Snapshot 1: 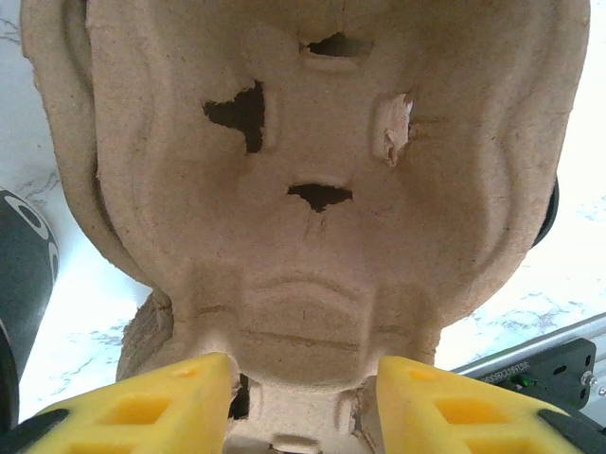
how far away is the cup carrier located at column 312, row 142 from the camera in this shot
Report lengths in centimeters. Roughly 12.9 cm from the viewpoint.
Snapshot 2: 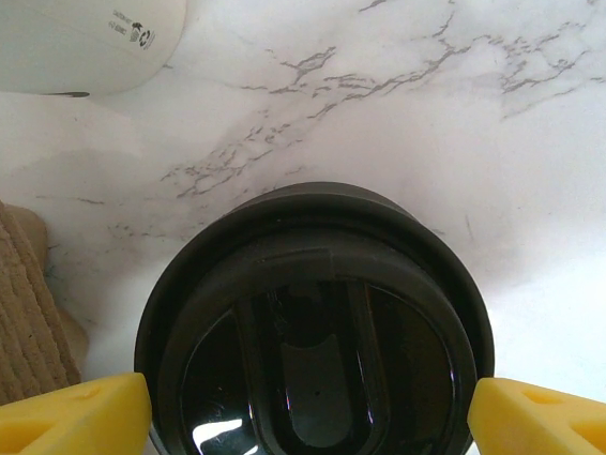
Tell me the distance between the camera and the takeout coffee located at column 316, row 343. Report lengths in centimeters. Approximately 9.0 cm.
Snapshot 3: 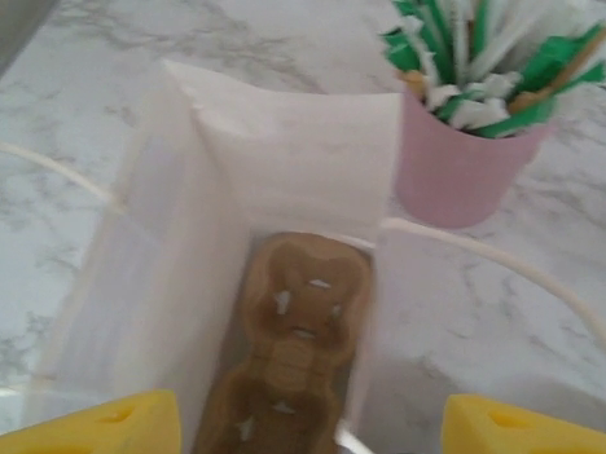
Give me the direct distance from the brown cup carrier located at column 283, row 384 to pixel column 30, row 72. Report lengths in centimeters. ~46.7 cm
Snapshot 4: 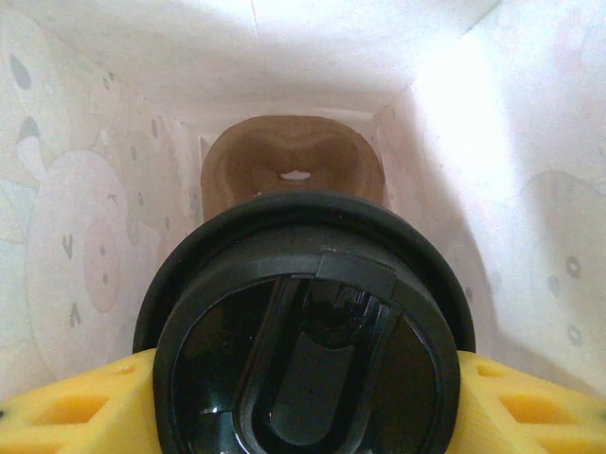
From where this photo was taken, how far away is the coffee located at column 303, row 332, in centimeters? About 7.7 cm from the camera.
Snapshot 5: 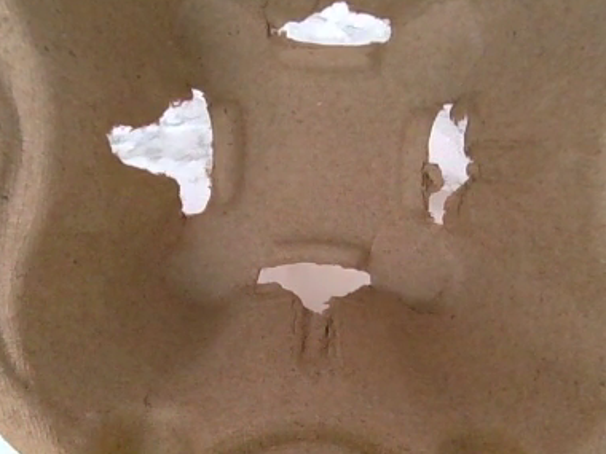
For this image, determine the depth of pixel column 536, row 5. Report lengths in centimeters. I'd say 9.2 cm.
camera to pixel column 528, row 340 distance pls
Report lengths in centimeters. 9.7 cm from the camera.
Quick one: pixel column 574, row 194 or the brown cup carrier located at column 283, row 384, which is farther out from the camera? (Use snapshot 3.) Pixel column 574, row 194 is further.
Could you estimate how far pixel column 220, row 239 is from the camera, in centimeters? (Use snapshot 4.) That's 9.3 cm.
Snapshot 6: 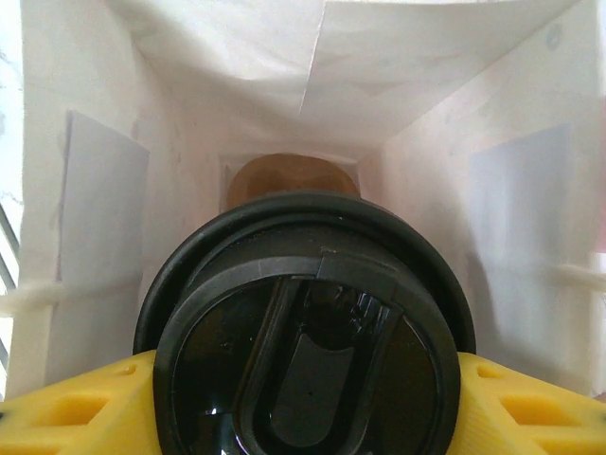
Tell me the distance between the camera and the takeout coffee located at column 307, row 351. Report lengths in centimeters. About 7.7 cm from the camera.
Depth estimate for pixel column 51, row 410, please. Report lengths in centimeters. The depth is 6.9 cm.
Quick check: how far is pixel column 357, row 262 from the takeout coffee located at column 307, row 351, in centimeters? Straight line: 2.1 cm.
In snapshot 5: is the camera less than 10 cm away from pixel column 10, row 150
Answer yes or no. yes
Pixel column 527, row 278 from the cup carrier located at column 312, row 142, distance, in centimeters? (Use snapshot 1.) Looks like 23.8 cm.
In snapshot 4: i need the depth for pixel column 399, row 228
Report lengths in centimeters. 9.3 cm.
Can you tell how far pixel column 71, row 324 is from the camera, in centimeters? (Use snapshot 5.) Pixel column 71, row 324 sits about 9.4 cm away.
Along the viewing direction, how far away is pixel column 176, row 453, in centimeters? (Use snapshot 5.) Close to 9.6 cm.
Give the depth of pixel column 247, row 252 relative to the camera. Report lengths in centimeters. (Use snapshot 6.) It's roughly 8.1 cm from the lens.
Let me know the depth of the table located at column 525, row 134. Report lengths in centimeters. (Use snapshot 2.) Looks like 13.7 cm.
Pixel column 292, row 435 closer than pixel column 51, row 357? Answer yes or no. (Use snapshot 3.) no
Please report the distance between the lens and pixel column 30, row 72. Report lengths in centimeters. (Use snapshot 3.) Estimated at 58.7 cm.
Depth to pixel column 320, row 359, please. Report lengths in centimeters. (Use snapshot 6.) Looks like 7.8 cm.
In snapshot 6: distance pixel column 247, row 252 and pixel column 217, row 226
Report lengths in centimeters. approx 1.5 cm
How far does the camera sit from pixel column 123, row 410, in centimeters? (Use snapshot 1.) The depth is 6.9 cm.
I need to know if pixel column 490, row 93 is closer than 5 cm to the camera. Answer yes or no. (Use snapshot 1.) no
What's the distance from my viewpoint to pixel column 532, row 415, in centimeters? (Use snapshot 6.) The depth is 7.0 cm.
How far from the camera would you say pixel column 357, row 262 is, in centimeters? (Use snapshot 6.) 7.4 cm.
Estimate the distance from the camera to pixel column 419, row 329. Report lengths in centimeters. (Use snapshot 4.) Its depth is about 7.8 cm.
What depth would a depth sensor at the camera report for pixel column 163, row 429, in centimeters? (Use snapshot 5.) It's 9.6 cm away.
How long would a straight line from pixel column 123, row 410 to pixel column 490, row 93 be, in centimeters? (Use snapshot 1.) About 10.0 cm apart.
